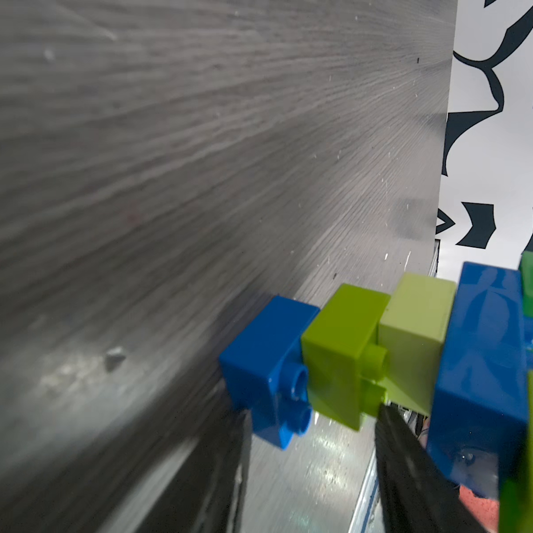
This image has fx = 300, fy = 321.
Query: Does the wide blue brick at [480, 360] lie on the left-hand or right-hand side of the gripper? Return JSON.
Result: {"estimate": "right"}
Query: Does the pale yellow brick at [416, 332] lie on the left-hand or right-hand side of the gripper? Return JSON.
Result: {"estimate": "right"}
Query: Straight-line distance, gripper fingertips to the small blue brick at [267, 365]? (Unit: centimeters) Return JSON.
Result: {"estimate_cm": 3.2}
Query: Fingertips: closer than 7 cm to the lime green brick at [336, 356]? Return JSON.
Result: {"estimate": true}
